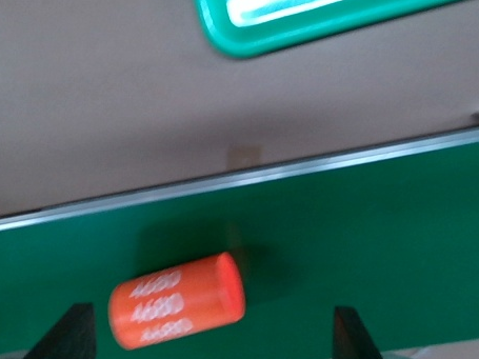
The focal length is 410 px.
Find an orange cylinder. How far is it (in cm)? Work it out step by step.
Location: (178, 300)
Endpoints: (109, 322), (242, 283)
Apparent size = sqrt((242 - 109)**2 + (322 - 283)**2) = 139 px
Physical size ~ 9.0 cm
Depth = focal length * physical size / apparent size = 410 * 9.0 / 139 = 26.5 cm
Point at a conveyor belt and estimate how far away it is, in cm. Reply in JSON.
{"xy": [431, 221], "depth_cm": 27.0}
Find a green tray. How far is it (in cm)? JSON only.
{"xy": [253, 41], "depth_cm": 29.6}
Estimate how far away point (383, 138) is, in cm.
32.9
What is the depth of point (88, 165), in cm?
35.3
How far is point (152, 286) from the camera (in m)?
0.26
